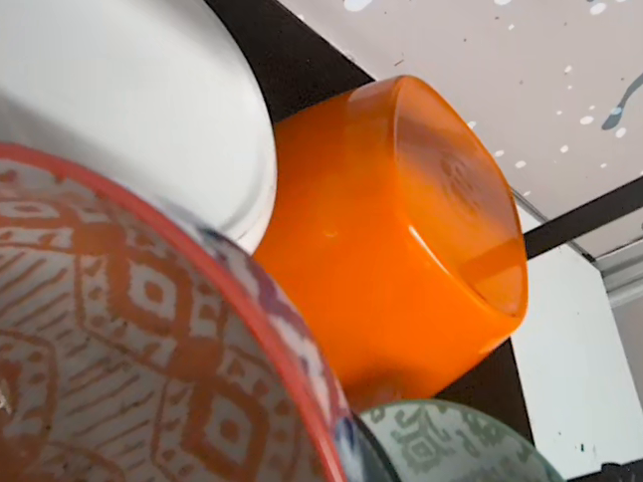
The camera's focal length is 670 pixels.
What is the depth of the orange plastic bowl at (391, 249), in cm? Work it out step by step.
Physical size ≈ 9.9 cm
Opposite edges: (309, 108), (475, 362)
Size in the image = √((475 - 309)² + (362 - 108)²) = 303 px
Depth = focal length · physical size / size in the image = 670 · 9.9 / 303 = 21.9 cm
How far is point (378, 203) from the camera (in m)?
0.203
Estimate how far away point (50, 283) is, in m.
0.132
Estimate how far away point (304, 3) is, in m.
0.454
